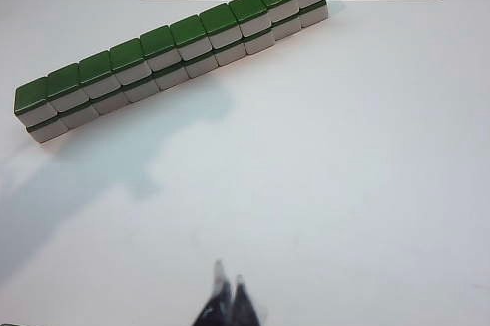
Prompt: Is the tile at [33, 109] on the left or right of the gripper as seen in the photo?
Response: Left.

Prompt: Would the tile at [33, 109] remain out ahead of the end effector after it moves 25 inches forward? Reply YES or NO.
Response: NO.

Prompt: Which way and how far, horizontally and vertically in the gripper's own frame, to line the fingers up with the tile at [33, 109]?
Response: Left 8.9 inches, down 5.8 inches.

